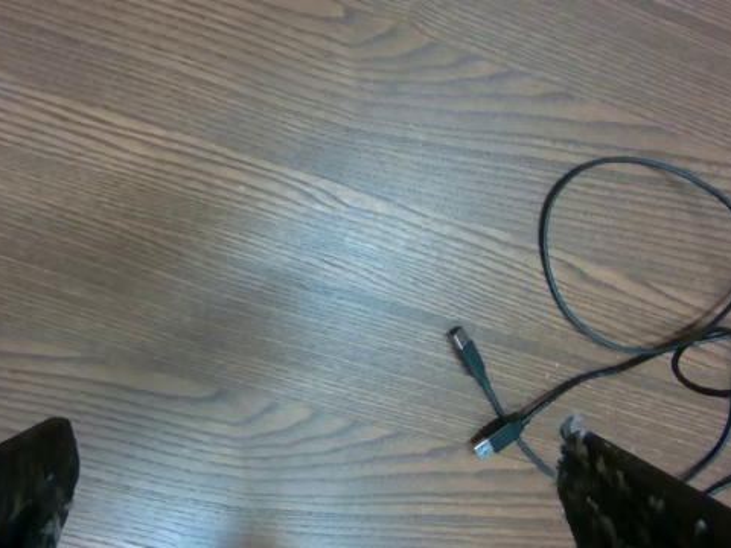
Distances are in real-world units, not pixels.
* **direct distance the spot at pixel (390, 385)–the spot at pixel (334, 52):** 24 cm
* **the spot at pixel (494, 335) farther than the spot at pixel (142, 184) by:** 6 cm
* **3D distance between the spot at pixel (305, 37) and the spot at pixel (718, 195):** 35 cm
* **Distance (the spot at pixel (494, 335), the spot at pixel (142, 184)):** 28 cm
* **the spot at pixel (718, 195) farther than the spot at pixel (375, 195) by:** 6 cm
